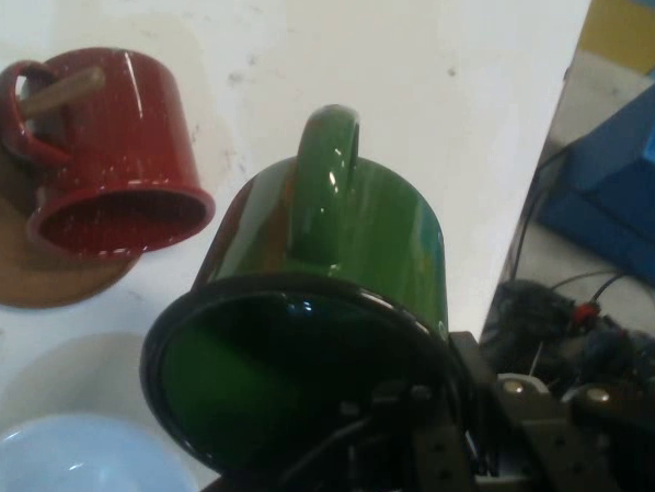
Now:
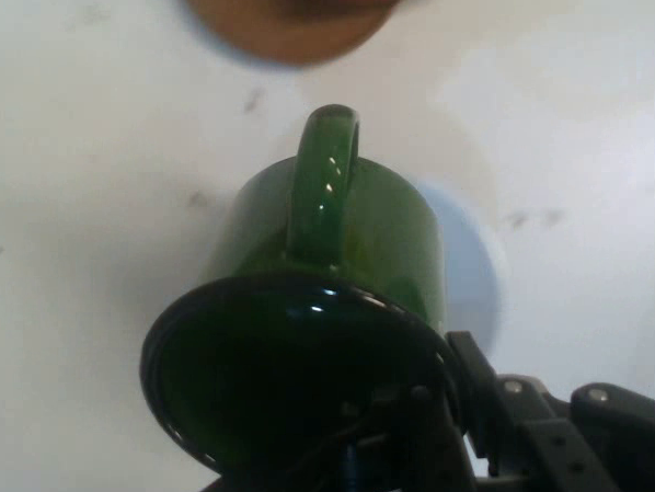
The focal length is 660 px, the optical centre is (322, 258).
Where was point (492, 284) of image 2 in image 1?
out of view
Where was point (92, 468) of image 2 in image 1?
out of view
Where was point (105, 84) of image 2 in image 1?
out of view
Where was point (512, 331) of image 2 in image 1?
out of view
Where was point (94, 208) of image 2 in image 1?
out of view
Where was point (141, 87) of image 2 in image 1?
out of view
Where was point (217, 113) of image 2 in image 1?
out of view
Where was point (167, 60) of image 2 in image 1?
out of view
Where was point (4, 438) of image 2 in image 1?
out of view
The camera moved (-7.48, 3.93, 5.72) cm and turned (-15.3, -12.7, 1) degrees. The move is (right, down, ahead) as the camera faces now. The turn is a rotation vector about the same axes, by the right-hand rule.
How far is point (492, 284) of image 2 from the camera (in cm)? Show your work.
Same point in image 1: out of view, so can't triangulate
Estimated depth ≈ 37.5 cm
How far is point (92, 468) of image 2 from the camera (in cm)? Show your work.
Same point in image 1: out of view, so can't triangulate
Estimated depth ≈ 42.8 cm
